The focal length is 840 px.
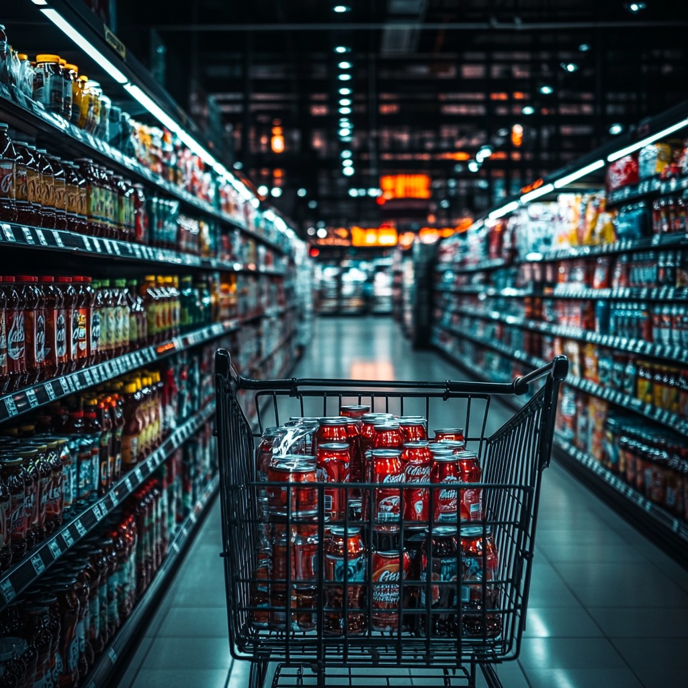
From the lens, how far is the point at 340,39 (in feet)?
35.0

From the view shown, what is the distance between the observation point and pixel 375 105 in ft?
52.0

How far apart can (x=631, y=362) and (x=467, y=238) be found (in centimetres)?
771

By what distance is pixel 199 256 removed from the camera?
4504mm

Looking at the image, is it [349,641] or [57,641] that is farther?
[57,641]

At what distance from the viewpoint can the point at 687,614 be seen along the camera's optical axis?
11.2 ft

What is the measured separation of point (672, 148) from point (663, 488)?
183cm

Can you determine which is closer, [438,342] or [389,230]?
[438,342]

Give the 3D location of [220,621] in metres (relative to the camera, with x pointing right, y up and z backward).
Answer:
(-0.49, -1.10, -3.32)

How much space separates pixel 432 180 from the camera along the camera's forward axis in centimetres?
2519

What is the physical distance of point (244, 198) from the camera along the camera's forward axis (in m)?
7.41

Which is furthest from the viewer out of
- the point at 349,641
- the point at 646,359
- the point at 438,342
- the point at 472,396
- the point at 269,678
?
the point at 438,342

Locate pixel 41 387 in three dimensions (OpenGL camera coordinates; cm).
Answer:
(-76, -11, -212)

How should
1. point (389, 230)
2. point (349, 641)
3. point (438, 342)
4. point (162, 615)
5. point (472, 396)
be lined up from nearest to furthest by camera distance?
point (349, 641), point (472, 396), point (162, 615), point (438, 342), point (389, 230)

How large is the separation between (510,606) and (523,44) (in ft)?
42.2

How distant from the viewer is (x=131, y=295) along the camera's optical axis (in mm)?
3330

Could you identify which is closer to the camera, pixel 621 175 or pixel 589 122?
pixel 621 175

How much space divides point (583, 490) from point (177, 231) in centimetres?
313

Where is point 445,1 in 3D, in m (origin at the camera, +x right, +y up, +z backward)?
(1.33, 4.48, -11.00)

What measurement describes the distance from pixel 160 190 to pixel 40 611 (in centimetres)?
216

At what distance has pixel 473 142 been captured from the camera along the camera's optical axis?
2094 centimetres

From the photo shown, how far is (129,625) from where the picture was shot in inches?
115

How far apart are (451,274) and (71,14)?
12956mm
